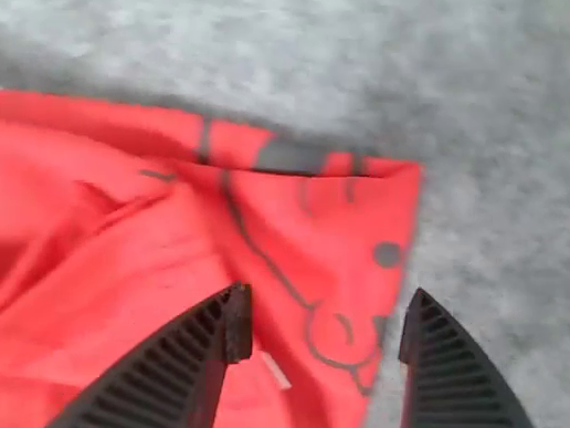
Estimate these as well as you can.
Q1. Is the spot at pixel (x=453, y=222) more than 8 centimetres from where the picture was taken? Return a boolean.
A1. true

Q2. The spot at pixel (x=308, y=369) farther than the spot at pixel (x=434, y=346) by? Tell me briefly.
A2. Just about 7.2 centimetres.

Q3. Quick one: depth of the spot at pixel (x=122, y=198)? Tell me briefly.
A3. 15.7 centimetres from the camera.

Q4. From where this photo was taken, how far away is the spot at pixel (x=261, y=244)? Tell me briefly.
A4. 16.5 centimetres, roughly.

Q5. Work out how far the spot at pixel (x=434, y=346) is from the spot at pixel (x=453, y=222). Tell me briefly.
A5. 7.1 centimetres or so.

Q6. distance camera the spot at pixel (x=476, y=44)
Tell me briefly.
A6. Depth: 15.1 centimetres.

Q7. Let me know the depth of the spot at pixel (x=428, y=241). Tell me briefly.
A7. About 16.8 centimetres from the camera.

